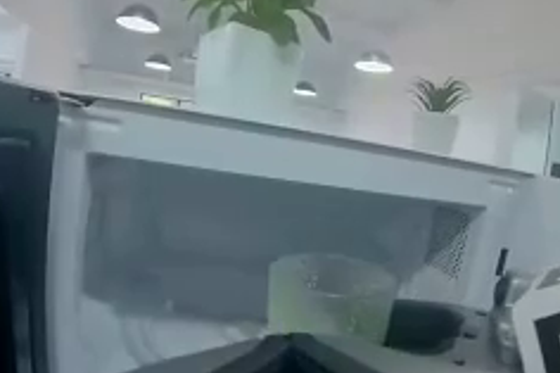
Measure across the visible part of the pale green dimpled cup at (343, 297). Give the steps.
Real size ≈ 6.8 cm
Opposite edges: (269, 289), (392, 303)
Size in pixels = √((392 − 269)² + (303 − 289)²) = 124 px
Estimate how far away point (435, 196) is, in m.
0.237
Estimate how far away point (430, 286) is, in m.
0.308
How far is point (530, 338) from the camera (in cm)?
11.0
